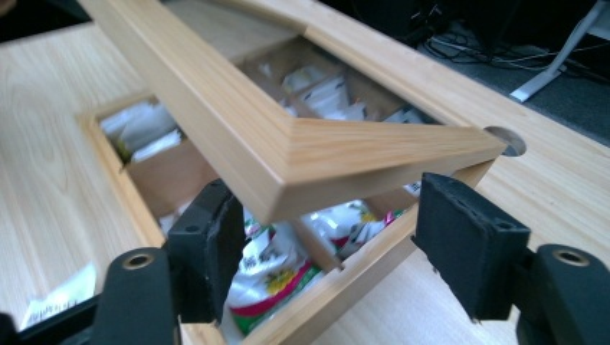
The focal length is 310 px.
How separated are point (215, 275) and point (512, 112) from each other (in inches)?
17.04

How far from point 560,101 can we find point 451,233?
191.4 centimetres

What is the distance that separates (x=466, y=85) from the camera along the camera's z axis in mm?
421

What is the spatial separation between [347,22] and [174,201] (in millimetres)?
427

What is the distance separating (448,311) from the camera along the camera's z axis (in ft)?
0.752

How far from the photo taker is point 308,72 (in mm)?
335

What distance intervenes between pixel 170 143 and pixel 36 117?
215mm

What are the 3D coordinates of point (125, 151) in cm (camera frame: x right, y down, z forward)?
(-14.7, -1.7, 25.6)

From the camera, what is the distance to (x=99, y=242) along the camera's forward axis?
0.830 ft

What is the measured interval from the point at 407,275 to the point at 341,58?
20.7 cm

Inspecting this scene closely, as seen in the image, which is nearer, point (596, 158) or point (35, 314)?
point (35, 314)

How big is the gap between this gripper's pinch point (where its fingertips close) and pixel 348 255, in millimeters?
80

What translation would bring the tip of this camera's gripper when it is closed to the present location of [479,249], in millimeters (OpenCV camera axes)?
(30, 11, -43)

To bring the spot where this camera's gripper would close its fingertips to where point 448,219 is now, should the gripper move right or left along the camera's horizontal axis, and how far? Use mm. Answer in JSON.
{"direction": "right", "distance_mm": 29}

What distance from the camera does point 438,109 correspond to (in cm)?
25.5

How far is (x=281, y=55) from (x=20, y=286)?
0.290 meters

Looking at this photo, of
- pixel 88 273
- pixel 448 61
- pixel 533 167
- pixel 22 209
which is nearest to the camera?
pixel 88 273

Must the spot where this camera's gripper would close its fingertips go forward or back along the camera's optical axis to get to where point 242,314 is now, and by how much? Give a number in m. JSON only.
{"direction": "forward", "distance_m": 0.064}

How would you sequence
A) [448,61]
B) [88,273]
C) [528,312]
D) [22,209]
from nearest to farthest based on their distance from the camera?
1. [528,312]
2. [88,273]
3. [22,209]
4. [448,61]

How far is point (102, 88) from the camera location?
384 millimetres

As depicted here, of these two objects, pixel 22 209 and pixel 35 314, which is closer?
pixel 35 314

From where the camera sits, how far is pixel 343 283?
0.165 m

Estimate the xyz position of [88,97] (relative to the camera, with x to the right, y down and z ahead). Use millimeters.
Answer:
(-259, -90, 372)

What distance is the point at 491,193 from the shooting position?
0.302 meters

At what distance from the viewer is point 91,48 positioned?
0.442 m

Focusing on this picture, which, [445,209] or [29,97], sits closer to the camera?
[445,209]

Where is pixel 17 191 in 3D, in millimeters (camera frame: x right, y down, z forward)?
(-259, 18, 281)
